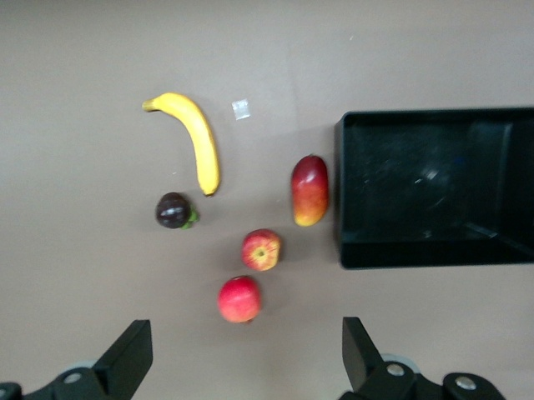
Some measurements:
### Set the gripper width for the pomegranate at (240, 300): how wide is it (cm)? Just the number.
7.9

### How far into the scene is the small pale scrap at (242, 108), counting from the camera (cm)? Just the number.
55.2

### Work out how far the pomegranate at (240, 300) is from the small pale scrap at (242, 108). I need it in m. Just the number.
0.330

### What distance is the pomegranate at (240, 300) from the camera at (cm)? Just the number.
56.0

